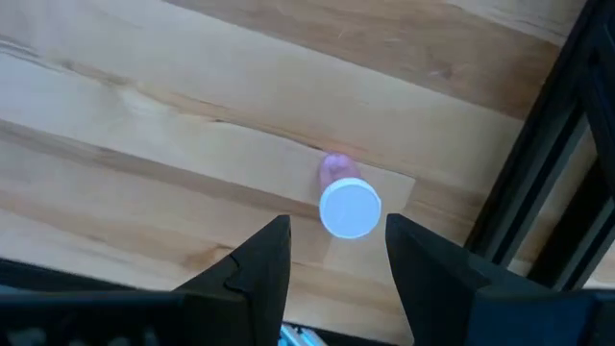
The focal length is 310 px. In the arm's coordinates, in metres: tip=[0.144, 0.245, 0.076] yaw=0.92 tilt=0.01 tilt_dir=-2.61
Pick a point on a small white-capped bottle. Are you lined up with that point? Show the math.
Small white-capped bottle: at (351, 206)
Where the gripper would land: (340, 203)
Offset right in the image ~ 0.005 m
Offset up in the image ~ -0.001 m
Image right, in the arm's axes = (cos(yaw), sin(yaw)) = (cos(0.92), sin(0.92)) = (0.606, 0.796)
Image up, in the arm's axes = (-sin(yaw), cos(yaw)) = (-0.796, 0.606)
Move = offset right * image right + offset up * image up = 0.005 * (0.606, 0.796) + (-0.001) * (-0.796, 0.606) = (0.004, 0.003) m
Goal = tip + move = (0.144, 0.245) + (0.004, 0.003) = (0.148, 0.248) m
Distance to move = sqrt(0.004**2 + 0.003**2) = 0.005 m
Lined up (within 0.02 m)? 0.005 < 0.02, so yes
